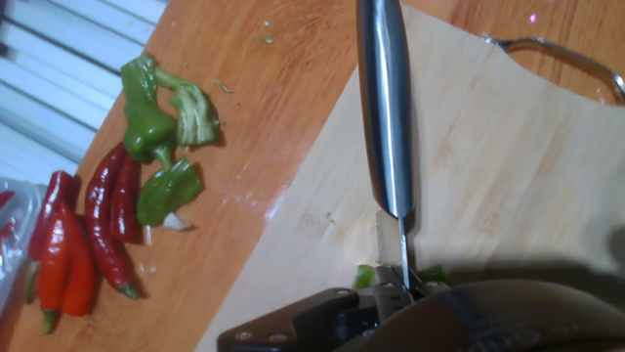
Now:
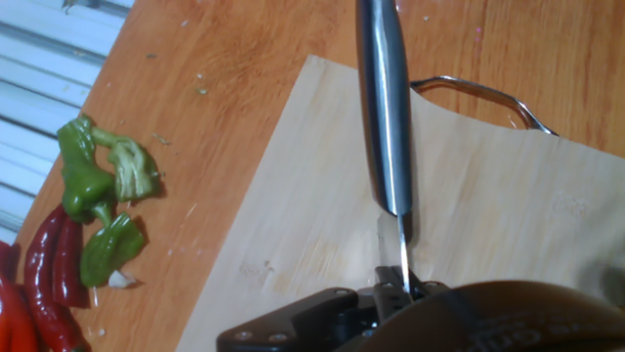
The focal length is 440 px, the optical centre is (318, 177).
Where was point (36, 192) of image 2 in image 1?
[97, 126]
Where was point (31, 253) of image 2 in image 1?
[92, 187]
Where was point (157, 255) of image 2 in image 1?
[212, 203]
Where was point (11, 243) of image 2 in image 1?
[72, 175]
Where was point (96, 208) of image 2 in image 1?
[156, 150]
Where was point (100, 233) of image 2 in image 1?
[158, 174]
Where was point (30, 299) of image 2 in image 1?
[89, 230]
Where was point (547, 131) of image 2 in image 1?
out of view
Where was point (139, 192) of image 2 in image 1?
[200, 139]
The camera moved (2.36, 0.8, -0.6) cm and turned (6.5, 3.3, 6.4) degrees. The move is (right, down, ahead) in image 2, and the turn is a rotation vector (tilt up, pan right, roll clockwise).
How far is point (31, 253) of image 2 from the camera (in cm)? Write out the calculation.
Same point in image 1: (92, 187)
Lens distortion: small
Corrected for the turn = (92, 187) rotated by (-6.5, -3.3, -6.4) degrees = (61, 266)
Disparity in x = 61 - 31 = 30 px
Pixels from centre = 61 - 318 = -257 px
Depth = (focal length * move right - pixels from centre * move ahead) / disparity = (440 * 2.36 - (-257) * (-0.6)) / 30 = (1038.4 - 154.2) / 30 = 884.2 / 30 = 29.5 cm
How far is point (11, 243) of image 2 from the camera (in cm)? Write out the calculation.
Same point in image 1: (72, 175)
Lens distortion: small
Corrected for the turn = (72, 175) rotated by (-6.5, -3.3, -6.4) degrees = (39, 256)
Disparity in x = 39 - 11 = 28 px
Pixels from centre = 39 - 318 = -279 px
Depth = (focal length * move right - pixels from centre * move ahead) / disparity = (440 * 2.36 - (-279) * (-0.6)) / 28 = (1038.4 - 167.4) / 28 = 871 / 28 = 31.1 cm
